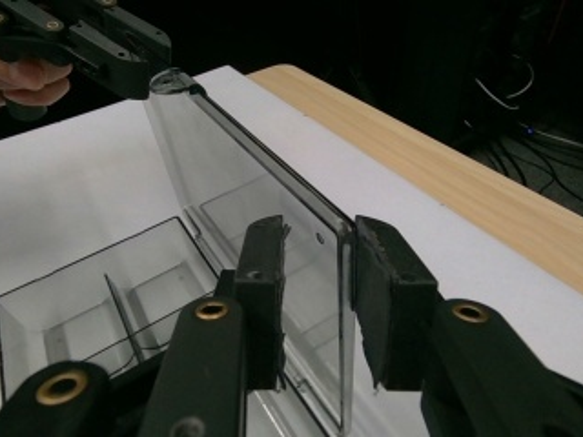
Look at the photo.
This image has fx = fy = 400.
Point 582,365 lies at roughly 0.227 m from the camera.
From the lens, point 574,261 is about 0.308 m away.
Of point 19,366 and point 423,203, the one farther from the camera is point 423,203.
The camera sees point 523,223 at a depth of 0.341 m.
